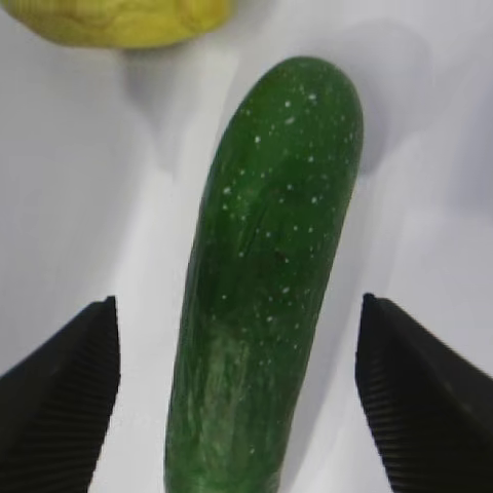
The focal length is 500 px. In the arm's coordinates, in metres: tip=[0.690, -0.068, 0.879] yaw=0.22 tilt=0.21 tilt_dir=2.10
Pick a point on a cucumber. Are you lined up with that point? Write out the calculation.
Cucumber: pixel (269, 278)
Spot straight below the gripper: (239, 297)
Error right in the image ≈ 0.009 m
Error up in the image ≈ 0.006 m
Image right, in the arm's axes = (cos(yaw), sin(yaw)) = (cos(0.22), sin(0.22)) = (0.976, 0.218)
Image up, in the arm's axes = (-sin(yaw), cos(yaw)) = (-0.218, 0.976)
Move = error right * image right + error up * image up = 0.009 * (0.976, 0.218) + 0.006 * (-0.218, 0.976) = (0.007, 0.008) m
New position = tip + move = (0.690, -0.068) + (0.007, 0.008) = (0.697, -0.060) m
Distance to move = sqrt(0.007^2 + 0.008^2) = 0.011 m
Lined up (within 0.02 m)? 0.011 < 0.02, so yes
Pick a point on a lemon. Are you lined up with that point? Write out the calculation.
Lemon: pixel (116, 21)
Spot straight below the gripper: (239, 297)
Error right in the image ≈ -0.032 m
Error up in the image ≈ 0.075 m
Image right, in the arm's axes = (cos(yaw), sin(yaw)) = (cos(0.22), sin(0.22)) = (0.976, 0.218)
Image up, in the arm's axes = (-sin(yaw), cos(yaw)) = (-0.218, 0.976)
Move = error right * image right + error up * image up = -0.032 * (0.976, 0.218) + 0.075 * (-0.218, 0.976) = (-0.048, 0.066) m
New position = tip + move = (0.690, -0.068) + (-0.048, 0.066) = (0.642, -0.002) m
Distance to move = sqrt((-0.048)^2 + 0.066^2) = 0.082 m
Lined up (within 0.02 m)? 0.082 >= 0.02, so no
